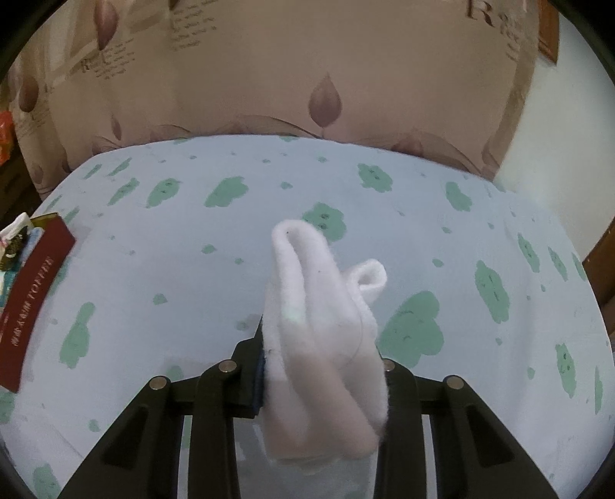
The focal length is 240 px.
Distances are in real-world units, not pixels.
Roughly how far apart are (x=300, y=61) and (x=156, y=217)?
0.291 meters

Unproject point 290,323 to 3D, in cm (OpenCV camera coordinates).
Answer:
(-0.6, 2.4, 8.7)

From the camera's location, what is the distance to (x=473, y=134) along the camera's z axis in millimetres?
260

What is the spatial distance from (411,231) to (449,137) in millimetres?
210

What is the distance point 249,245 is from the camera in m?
0.203

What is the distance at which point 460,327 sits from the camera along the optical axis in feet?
0.500

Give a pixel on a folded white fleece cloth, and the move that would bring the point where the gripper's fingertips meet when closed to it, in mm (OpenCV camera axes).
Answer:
(315,318), offset (2, -15, -43)

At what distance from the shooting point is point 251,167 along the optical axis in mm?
294

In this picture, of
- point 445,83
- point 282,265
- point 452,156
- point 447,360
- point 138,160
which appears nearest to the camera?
point 282,265

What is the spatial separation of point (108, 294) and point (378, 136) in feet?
1.341

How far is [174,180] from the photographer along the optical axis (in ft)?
0.914

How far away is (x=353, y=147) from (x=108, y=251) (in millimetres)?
365

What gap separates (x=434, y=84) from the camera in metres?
0.227

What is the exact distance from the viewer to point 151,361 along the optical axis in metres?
0.129

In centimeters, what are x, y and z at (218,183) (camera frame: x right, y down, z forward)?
(-11.0, -9.6, 27.0)

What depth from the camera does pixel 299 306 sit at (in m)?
0.089

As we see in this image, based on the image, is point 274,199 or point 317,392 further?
point 274,199

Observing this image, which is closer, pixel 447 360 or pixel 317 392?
pixel 317 392
